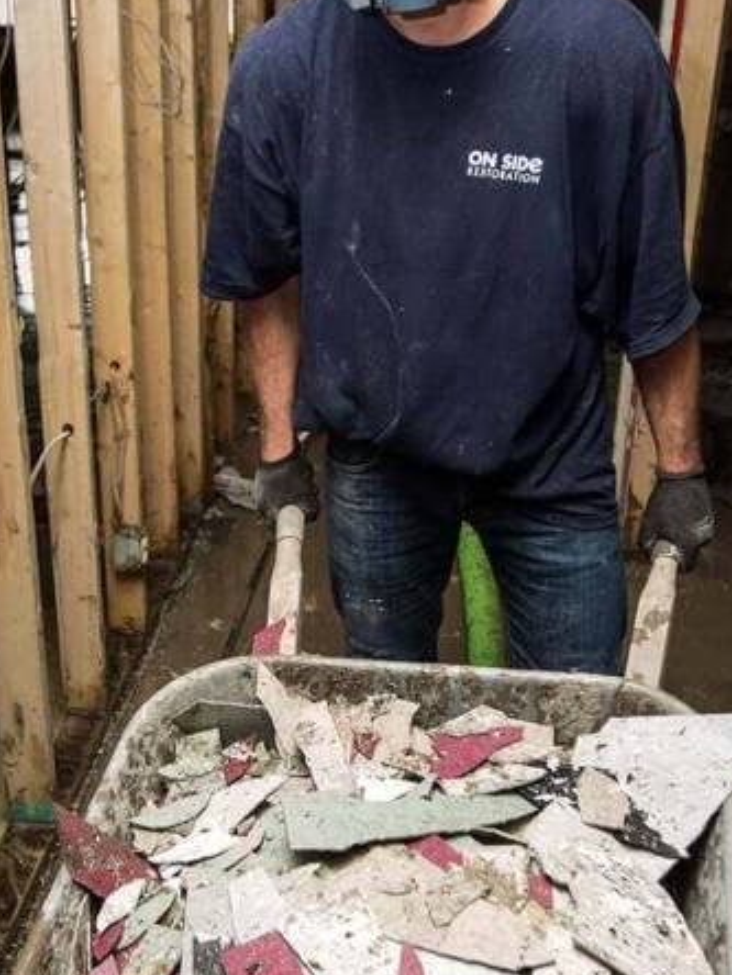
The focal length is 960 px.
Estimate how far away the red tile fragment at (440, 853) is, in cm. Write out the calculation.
Opposite edges: (416, 840), (461, 866)
Real span ~ 5.2 cm
Apparent span = sqrt((461 - 416)**2 + (866 - 840)**2) = 52 px
Depth = focal length * real span / apparent span = 960 * 5.2 / 52 = 96.0 cm
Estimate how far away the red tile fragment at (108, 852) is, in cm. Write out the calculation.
Opposite edges: (54, 814), (150, 877)
Real span ~ 11.1 cm
Apparent span = sqrt((150 - 54)**2 + (877 - 814)**2) = 115 px
Depth = focal length * real span / apparent span = 960 * 11.1 / 115 = 92.7 cm
